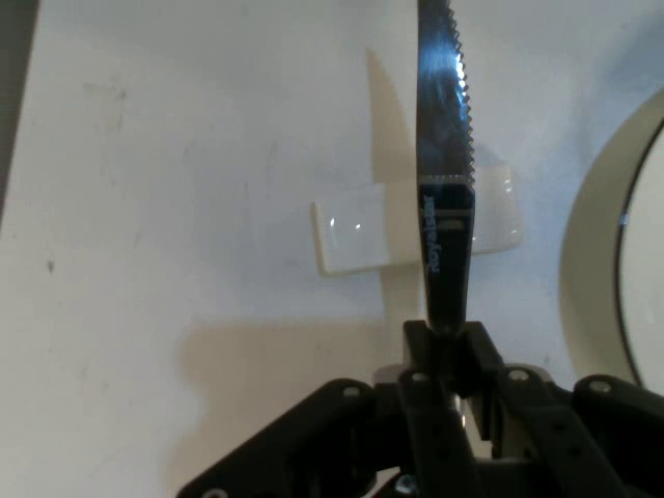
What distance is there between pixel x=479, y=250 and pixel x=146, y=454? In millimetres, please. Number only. 158
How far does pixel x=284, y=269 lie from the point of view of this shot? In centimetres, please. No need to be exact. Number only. 25
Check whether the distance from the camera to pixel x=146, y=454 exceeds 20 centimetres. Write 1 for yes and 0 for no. 1
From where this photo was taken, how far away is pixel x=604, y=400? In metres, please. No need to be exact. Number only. 0.13
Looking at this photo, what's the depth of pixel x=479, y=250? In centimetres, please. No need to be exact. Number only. 23
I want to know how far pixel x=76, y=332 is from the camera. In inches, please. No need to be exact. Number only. 10
